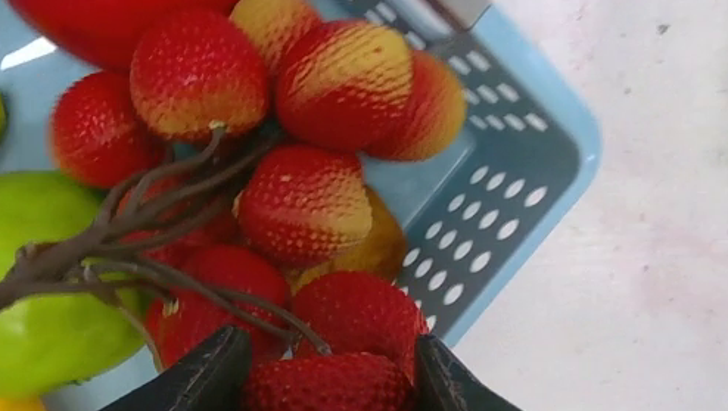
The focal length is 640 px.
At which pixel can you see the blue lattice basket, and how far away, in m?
(519,152), 0.244 m

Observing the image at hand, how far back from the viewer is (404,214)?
0.947ft

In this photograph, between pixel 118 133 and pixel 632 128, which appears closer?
pixel 118 133

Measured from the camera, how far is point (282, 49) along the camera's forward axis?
0.631 feet

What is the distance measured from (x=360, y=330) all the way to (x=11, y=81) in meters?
0.179

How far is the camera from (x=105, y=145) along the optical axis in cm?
19.7

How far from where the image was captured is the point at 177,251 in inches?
7.09

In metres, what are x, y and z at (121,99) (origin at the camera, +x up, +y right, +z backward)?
(0.032, -0.074, -0.198)

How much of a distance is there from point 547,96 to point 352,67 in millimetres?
68

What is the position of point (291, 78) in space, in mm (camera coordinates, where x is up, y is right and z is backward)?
(34, -20, -178)

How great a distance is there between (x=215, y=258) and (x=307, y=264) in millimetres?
27

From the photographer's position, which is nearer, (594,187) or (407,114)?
(407,114)

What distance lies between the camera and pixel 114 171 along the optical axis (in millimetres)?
202

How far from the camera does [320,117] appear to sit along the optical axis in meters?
0.177

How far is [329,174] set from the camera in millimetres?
180

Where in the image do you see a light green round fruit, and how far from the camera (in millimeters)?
(11, 348), 200 millimeters

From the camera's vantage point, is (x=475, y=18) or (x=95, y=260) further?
(x=475, y=18)

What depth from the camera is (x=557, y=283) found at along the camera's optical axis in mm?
314
